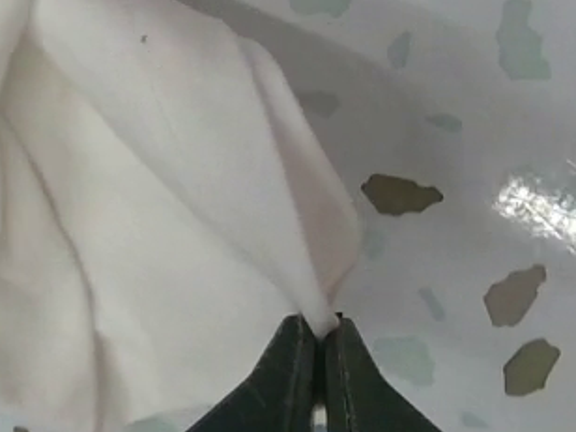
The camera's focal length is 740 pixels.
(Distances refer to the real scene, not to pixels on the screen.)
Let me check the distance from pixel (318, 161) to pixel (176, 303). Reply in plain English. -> Approximately 2.7 inches.
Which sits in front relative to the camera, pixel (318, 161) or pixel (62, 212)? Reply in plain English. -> Pixel (318, 161).
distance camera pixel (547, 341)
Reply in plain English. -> About 7.5 inches from the camera.
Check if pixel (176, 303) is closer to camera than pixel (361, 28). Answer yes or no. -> no
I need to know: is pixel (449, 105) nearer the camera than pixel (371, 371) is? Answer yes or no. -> no
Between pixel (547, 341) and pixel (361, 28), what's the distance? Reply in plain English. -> 3.7 inches or so.
